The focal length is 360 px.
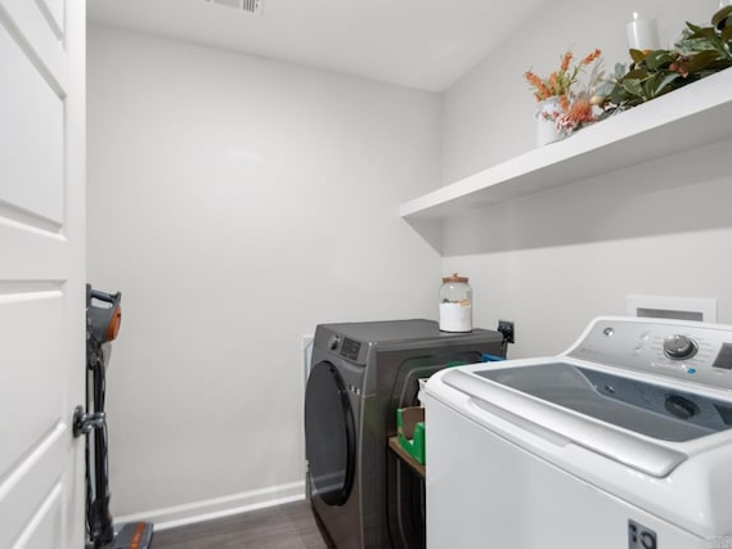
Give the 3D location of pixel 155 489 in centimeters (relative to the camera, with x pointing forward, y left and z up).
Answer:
(186, 109, -111)

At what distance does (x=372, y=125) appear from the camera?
2335 mm

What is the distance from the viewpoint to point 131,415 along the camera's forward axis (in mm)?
1819

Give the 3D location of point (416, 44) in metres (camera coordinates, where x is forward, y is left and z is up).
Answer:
(1.98, -0.27, 1.25)

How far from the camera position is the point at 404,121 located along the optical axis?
2427 millimetres

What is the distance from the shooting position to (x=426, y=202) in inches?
82.3

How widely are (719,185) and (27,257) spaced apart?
184 centimetres

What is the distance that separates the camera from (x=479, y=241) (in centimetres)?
216

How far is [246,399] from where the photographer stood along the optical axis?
2.03 meters

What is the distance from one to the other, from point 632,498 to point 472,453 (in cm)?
35

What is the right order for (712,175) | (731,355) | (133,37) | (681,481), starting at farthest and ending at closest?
1. (133,37)
2. (712,175)
3. (731,355)
4. (681,481)

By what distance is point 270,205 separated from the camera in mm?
2085

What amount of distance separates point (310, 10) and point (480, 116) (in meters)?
1.08

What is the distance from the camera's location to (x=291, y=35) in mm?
1890

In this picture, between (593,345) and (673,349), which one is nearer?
(673,349)

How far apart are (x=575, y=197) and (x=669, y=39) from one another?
0.58 meters

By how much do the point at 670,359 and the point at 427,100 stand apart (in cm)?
211

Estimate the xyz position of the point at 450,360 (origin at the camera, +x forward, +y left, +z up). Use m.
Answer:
(1.59, -0.37, -0.38)

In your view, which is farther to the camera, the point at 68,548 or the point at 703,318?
the point at 703,318

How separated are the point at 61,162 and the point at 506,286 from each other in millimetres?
1886

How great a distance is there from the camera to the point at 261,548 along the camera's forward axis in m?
1.74

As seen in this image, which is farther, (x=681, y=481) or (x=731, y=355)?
(x=731, y=355)

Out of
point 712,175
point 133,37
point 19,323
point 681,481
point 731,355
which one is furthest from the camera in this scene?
point 133,37
